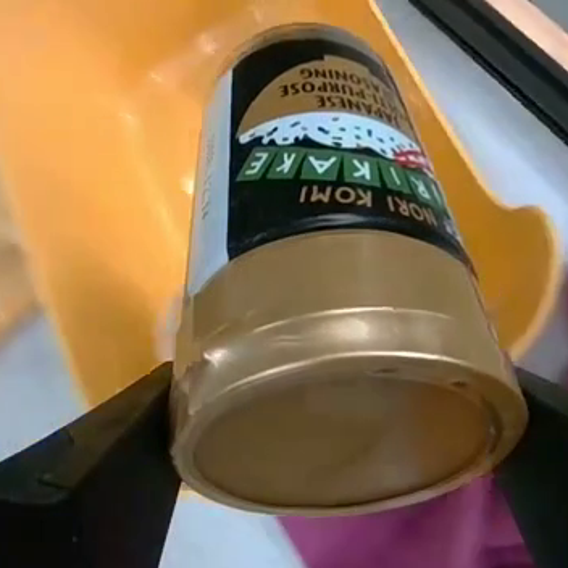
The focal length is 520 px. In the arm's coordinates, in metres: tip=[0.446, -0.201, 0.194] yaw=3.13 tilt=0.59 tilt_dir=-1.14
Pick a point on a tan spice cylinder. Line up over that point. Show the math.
Tan spice cylinder: at (326, 276)
Spot straight below the gripper: (337, 381)
Error right in the picture ≈ 0.005 m, after correcting for the viewing angle (in raw pixels, the point is left of the landing spot)
Error up in the picture ≈ 0.015 m
Picture right, in the arm's axes = (cos(yaw), sin(yaw)) = (cos(3.13), sin(3.13)) = (-1.000, 0.012)
Picture up, in the arm's axes = (-sin(yaw), cos(yaw)) = (-0.012, -1.000)
Move = error right × picture right + error up × picture up = 0.005 × (-1.000, 0.012) + 0.015 × (-0.012, -1.000) = (-0.005, -0.015) m
New position = tip + move = (0.446, -0.201) + (-0.005, -0.015) = (0.441, -0.216) m
Distance to move = √((-0.005)² + (-0.015)²) = 0.016 m
Already lined up (within 0.02 m)? 0.016 < 0.02, so yes
